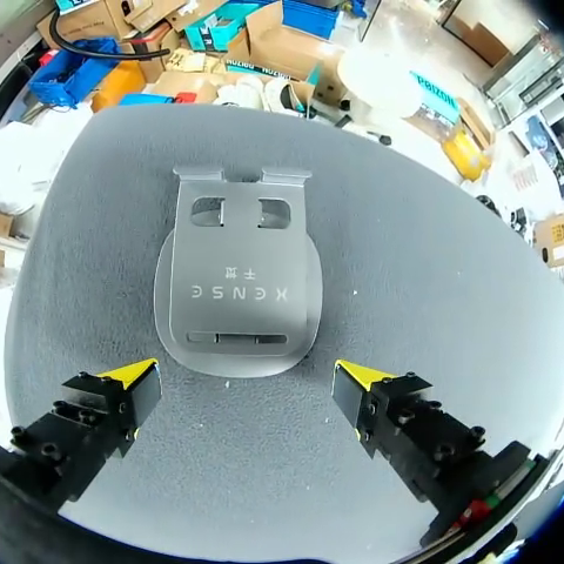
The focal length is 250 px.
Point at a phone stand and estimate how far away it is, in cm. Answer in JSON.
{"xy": [239, 288], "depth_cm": 10.3}
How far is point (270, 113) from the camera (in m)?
0.133
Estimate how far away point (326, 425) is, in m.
0.115
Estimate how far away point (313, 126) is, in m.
0.132
